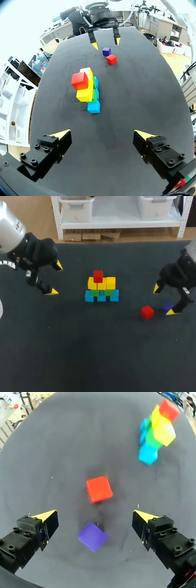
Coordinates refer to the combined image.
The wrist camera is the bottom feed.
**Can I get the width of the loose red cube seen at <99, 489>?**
0.032 m

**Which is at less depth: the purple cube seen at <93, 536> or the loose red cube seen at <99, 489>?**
The purple cube

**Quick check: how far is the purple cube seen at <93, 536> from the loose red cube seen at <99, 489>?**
0.067 m

